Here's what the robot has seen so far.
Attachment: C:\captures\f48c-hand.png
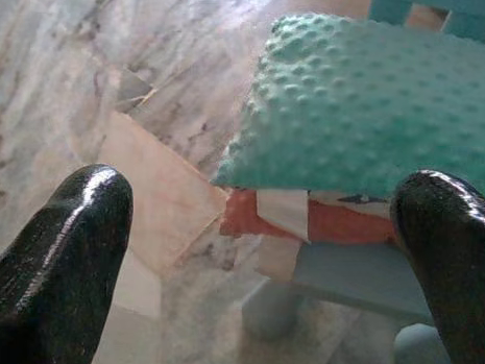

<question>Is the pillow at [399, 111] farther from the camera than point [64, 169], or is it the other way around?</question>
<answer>point [64, 169]</answer>
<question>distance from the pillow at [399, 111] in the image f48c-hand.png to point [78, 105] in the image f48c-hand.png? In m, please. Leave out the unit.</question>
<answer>0.804</answer>
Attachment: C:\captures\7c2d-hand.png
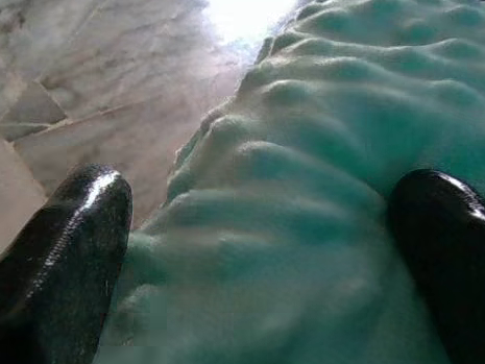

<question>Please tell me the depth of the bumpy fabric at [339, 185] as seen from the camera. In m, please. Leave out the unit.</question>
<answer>0.098</answer>
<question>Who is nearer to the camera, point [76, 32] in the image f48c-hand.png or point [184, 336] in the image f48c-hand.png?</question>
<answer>point [184, 336] in the image f48c-hand.png</answer>
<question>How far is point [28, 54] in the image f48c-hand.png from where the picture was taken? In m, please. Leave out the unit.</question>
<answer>1.058</answer>
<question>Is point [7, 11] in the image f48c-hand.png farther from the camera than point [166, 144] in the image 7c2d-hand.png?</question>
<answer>yep</answer>
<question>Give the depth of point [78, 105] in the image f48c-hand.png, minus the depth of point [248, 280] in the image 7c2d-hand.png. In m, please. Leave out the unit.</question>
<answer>0.906</answer>
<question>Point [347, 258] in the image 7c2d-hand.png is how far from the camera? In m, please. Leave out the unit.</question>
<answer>0.088</answer>
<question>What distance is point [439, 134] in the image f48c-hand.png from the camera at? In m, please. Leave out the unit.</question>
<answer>0.384</answer>
